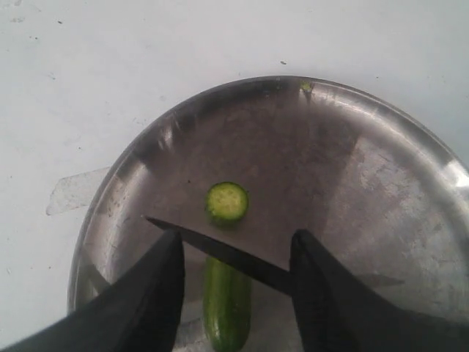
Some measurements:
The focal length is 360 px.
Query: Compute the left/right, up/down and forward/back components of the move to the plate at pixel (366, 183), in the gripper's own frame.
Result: 8.7 centimetres right, 2.8 centimetres down, 11.9 centimetres forward.
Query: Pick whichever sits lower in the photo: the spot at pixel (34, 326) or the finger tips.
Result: The spot at pixel (34, 326).
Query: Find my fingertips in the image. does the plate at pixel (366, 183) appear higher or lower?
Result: Higher.
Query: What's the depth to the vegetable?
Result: 16.8 centimetres.
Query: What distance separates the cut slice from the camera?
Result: 20.4 centimetres.
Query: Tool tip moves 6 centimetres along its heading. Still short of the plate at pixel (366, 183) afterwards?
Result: Yes.
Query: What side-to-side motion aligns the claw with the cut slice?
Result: 0.5 centimetres left.
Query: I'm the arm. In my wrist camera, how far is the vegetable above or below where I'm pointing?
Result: 5.5 centimetres down.
